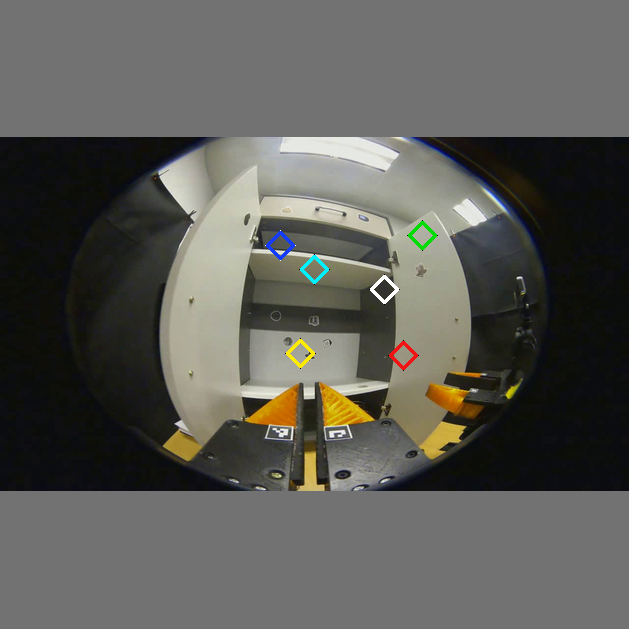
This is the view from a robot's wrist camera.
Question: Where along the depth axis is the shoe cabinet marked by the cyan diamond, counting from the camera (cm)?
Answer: Roughly 49.4 centimetres

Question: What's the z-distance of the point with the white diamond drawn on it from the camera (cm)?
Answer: Roughly 54.9 centimetres

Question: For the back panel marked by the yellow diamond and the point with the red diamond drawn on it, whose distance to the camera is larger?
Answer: The back panel marked by the yellow diamond

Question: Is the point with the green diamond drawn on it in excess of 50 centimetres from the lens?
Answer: Nope

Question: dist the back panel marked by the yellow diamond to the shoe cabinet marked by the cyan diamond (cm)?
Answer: Roughly 41.9 centimetres

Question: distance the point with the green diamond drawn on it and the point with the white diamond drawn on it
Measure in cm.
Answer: Roughly 28.4 centimetres

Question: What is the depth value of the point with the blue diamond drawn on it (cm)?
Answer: Roughly 58.4 centimetres

